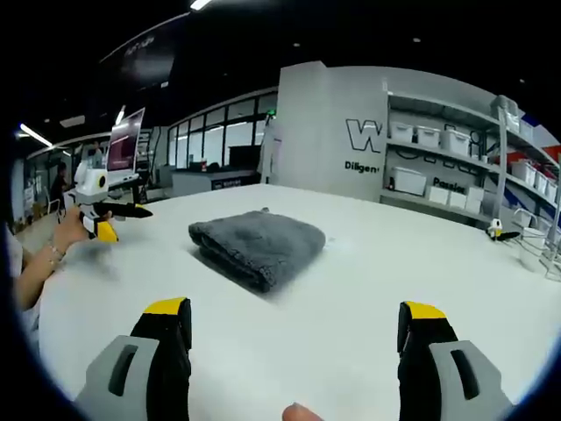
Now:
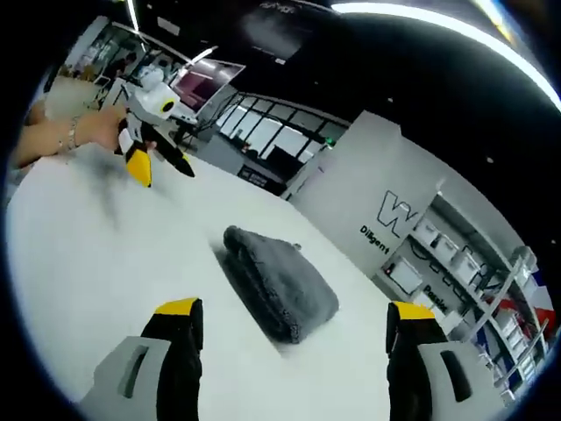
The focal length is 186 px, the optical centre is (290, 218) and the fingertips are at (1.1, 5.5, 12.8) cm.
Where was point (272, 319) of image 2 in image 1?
[247, 275]
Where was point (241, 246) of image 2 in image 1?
[201, 234]
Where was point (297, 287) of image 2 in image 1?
[254, 235]
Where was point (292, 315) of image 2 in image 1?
[256, 260]
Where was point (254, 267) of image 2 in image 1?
[215, 242]
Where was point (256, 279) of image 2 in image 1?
[222, 251]
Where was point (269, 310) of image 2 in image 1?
[240, 268]
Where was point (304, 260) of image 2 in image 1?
[268, 215]
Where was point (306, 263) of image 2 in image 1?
[269, 216]
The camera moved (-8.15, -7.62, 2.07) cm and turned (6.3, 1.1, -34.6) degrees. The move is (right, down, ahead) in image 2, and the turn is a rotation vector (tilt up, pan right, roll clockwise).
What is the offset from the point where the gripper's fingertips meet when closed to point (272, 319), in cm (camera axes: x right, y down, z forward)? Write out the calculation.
Same point in image 1: (247, 275)
Lens distortion: large, but it has little effect on this depth
With the camera's turn undone = (247, 275) rotated by (-6.3, -1.1, 34.6) degrees = (210, 260)
Disparity in x = 210 - 272 = -62 px
Pixels from centre = 210 - 290 = -80 px
Depth = (focal length · move right - pixels from centre · move ahead) / disparity = (186 · (-8.15) - (-80) · 2.07) / (-62) = (-1515.9 - (-165.6)) / (-62) = -1350.3 / (-62) = 21.8 cm
Right of the camera ≈ -2.4 cm
Down from the camera ≈ 13.3 cm
From the fingertips = (right, down, depth) - fingertips = (-2.4, 13.3, 21.8) - (1.1, 5.5, 12.8) = (-3.5, 7.8, 9.0) cm
Between the fingers? no
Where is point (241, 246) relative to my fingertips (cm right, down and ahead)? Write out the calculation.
Same point in image 1: (201, 234)
Lens distortion: too large to triangulate
Depth by eye ≈ 26.2 cm
Right of the camera ≈ -7.1 cm
Down from the camera ≈ 4.1 cm
From the fingertips = (right, down, depth) - fingertips = (-7.1, 4.1, 26.2) - (1.1, 5.5, 12.8) = (-8.2, -1.4, 13.4) cm
Between the fingers? no
